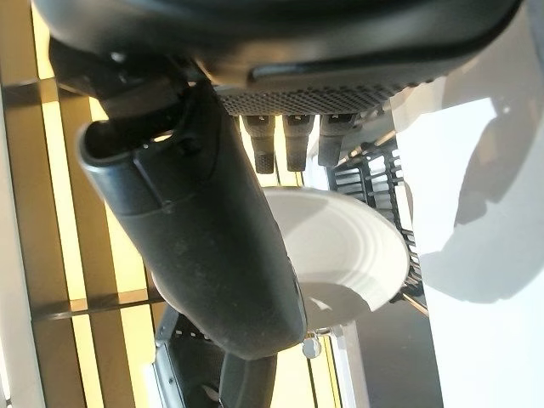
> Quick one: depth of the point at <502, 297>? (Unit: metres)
0.104 m, roughly.
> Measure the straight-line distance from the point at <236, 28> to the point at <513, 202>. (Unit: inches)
About 4.3 in, straight-line.
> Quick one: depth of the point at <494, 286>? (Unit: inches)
4.2 in or so.
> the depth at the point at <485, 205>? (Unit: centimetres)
Looks like 10.5 cm.
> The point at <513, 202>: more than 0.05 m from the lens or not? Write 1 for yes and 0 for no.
1
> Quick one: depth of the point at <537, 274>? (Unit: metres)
It's roughly 0.087 m from the lens.
